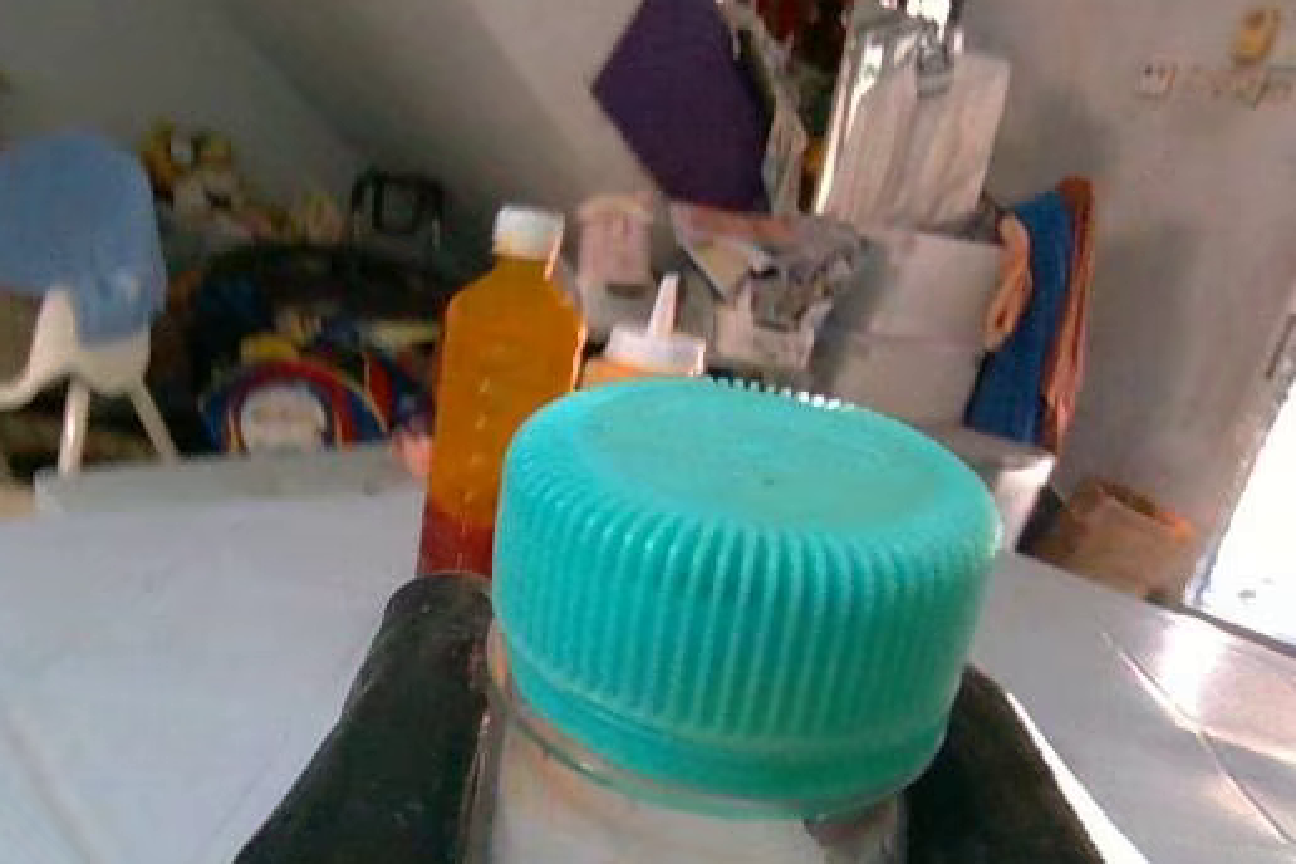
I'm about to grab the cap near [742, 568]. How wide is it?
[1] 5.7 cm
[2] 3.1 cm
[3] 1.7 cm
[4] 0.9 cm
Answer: [2]
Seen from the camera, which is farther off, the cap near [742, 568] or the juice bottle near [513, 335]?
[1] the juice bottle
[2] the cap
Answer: [1]
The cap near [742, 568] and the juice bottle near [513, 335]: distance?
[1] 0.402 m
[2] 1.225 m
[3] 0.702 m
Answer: [1]
